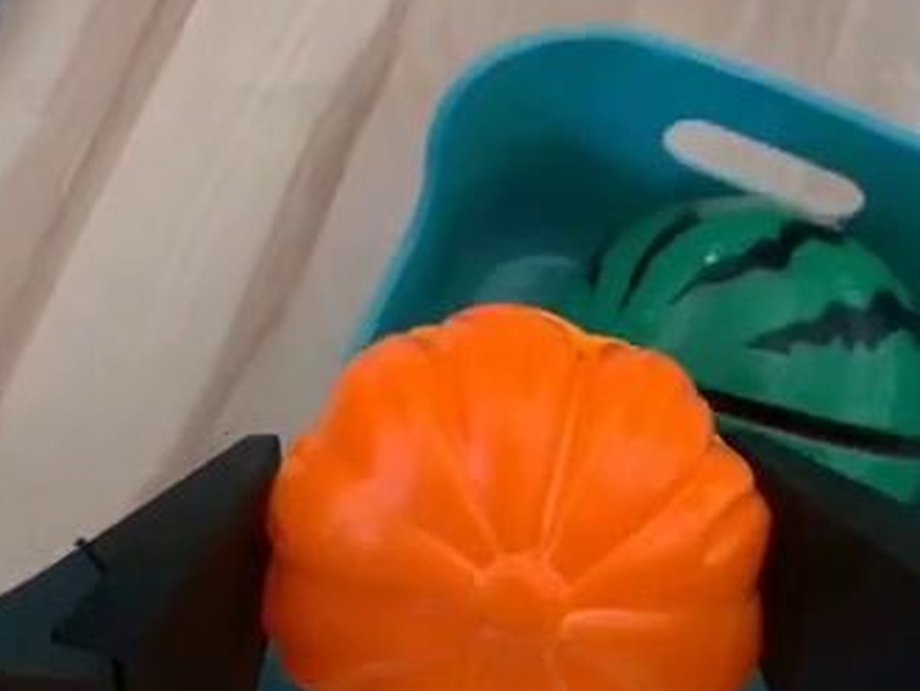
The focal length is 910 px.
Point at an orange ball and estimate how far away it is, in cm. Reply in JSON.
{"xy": [522, 511], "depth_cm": 8.1}
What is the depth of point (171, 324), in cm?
18.6
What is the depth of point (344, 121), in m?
0.199
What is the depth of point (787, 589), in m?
0.086
